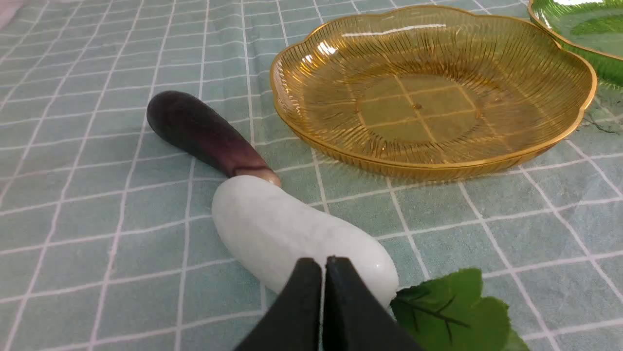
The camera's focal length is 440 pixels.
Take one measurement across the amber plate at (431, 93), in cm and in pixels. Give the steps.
Physical size ≈ 23.4 cm
Opposite edges: (271, 71), (583, 113)
Apparent size = √((583 − 271)² + (113 − 71)²) = 315 px
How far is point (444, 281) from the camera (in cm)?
21.2
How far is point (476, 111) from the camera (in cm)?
37.2
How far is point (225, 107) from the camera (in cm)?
41.0
